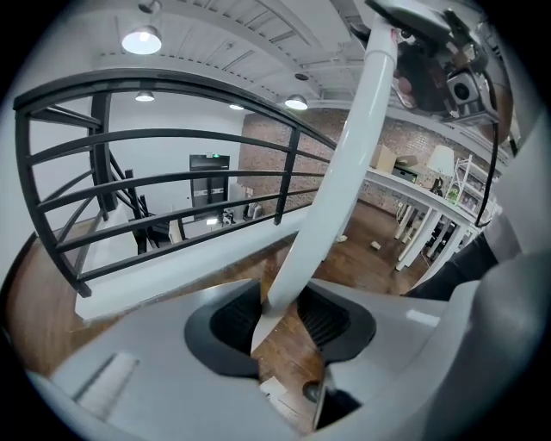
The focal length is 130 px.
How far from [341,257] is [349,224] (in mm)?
887

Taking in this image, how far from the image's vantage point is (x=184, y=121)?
354.0 cm

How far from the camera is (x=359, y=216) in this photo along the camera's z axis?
2148 millimetres

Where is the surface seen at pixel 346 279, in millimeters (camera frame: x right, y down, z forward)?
(519, 468, 850)

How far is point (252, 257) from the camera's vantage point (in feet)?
3.019

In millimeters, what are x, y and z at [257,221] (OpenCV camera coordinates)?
(-144, 36, 969)

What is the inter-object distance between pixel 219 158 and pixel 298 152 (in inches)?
230.63

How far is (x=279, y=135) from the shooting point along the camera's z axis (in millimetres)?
4344

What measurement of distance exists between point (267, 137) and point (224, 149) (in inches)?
85.07

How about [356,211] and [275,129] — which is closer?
[356,211]

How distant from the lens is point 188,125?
12.195 feet

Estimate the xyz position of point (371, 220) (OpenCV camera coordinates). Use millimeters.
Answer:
(1734, 73, 2082)

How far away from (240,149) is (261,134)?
1.594 meters

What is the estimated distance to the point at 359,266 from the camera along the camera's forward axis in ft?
3.252

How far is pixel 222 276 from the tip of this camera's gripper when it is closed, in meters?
0.768

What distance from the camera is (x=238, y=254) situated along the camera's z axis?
34.00 inches

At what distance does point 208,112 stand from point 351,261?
21.102 ft

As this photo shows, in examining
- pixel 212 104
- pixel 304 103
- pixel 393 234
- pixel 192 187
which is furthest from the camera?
pixel 192 187

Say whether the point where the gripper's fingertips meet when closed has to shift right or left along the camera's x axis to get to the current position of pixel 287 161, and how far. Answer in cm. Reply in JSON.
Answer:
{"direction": "right", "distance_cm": 7.5}

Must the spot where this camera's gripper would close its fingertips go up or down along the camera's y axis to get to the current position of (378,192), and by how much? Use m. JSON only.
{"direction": "up", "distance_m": 0.690}

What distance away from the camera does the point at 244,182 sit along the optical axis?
626.4 centimetres

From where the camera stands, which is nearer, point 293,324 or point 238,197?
point 293,324

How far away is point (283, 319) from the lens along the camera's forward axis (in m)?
0.554

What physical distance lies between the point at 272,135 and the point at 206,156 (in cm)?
301.1

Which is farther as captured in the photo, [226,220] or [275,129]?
[226,220]

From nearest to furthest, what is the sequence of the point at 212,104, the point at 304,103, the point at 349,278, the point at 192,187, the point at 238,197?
the point at 349,278, the point at 304,103, the point at 212,104, the point at 192,187, the point at 238,197

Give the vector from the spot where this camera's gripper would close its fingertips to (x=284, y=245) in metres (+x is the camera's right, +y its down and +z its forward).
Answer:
(0.057, 0.196, 0.991)
